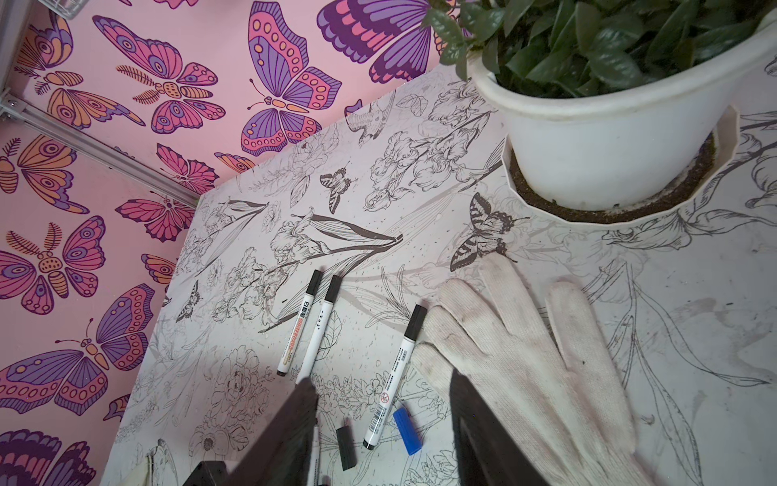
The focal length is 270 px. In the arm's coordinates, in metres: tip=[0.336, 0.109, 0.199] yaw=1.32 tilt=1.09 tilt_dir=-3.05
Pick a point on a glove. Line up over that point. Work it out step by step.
Glove: pixel (526, 357)
Spot straight below the gripper: (501, 403)
Gap right in the picture ~ 0.026 m
Gap up in the picture ~ 0.030 m
Picture right, in the arm's axes = (cos(yaw), sin(yaw)) = (cos(1.32), sin(1.32)) = (0.248, 0.969)
Picture up, in the arm's axes = (-sin(yaw), cos(yaw)) = (-0.969, 0.248)
Move = gap right * picture right + gap up * picture up = 0.026 * (0.248, 0.969) + 0.030 * (-0.969, 0.248) = (-0.023, 0.033) m
Target = tip + move = (0.336, 0.109) + (-0.023, 0.033) = (0.313, 0.142) m
Length of the move = sqrt((-0.023)**2 + 0.033**2) = 0.040 m
Already lined up (within 0.02 m)? 0.040 >= 0.02, so no
